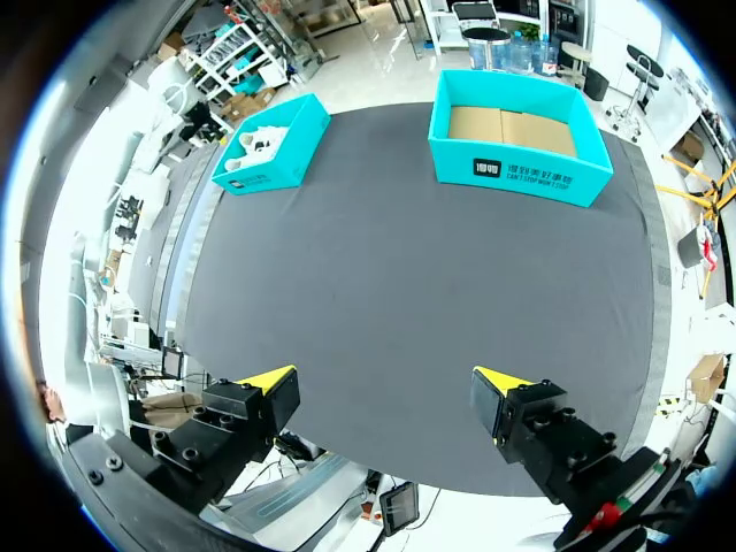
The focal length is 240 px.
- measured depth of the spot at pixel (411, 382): 0.438 m
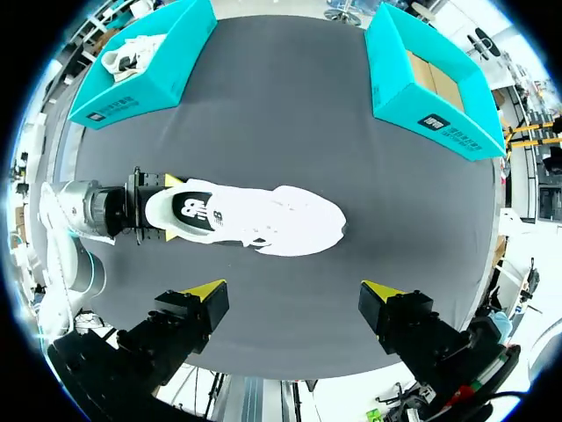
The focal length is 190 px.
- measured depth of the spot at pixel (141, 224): 0.242 m
